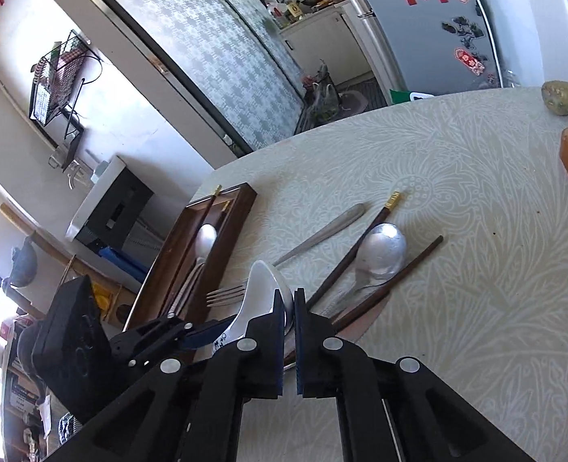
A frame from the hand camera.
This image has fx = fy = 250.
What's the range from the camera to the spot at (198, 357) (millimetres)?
249 mm.
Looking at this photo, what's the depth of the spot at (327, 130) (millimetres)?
389 mm.
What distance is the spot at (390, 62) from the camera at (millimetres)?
593 mm.
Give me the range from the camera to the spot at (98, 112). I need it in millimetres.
668 mm.
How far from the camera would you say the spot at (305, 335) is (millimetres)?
85 mm.
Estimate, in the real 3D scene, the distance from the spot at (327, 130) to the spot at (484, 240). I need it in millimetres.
309 mm.
